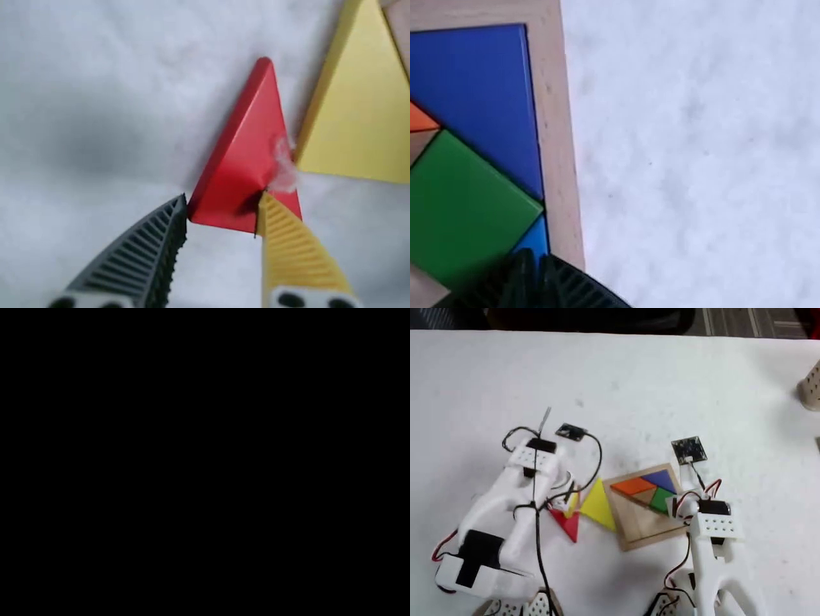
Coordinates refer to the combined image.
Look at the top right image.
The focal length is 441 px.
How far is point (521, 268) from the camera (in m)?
0.12
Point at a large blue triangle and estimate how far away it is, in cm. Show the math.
Pixel: (467, 85)
Opposite edges: (440, 123), (517, 25)
Apparent size = √((517 - 440)² + (123 - 25)²) = 125 px
Physical size ≈ 3.5 cm
Depth = focal length · physical size / apparent size = 441 · 3.5 / 125 = 12.3 cm
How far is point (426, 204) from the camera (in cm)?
12.8
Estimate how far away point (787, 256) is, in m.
0.14
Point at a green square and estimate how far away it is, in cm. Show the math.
Pixel: (457, 212)
Opposite edges: (416, 265), (494, 168)
Apparent size = √((494 - 416)² + (265 - 168)²) = 124 px
Physical size ≈ 3.6 cm
Depth = focal length · physical size / apparent size = 441 · 3.6 / 124 = 12.8 cm
